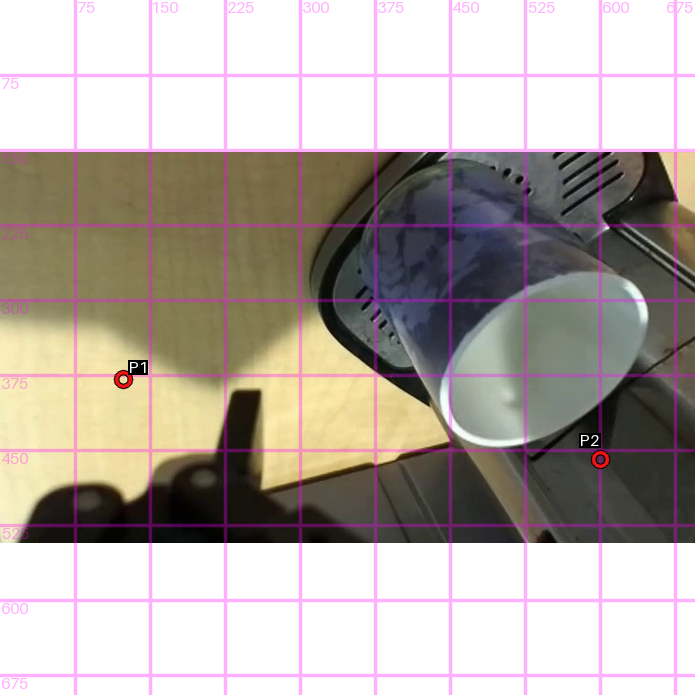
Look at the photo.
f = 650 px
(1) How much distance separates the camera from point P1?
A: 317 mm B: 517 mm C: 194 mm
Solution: A: 317 mm
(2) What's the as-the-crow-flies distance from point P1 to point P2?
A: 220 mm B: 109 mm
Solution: A: 220 mm
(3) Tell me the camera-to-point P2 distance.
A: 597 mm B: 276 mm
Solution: B: 276 mm
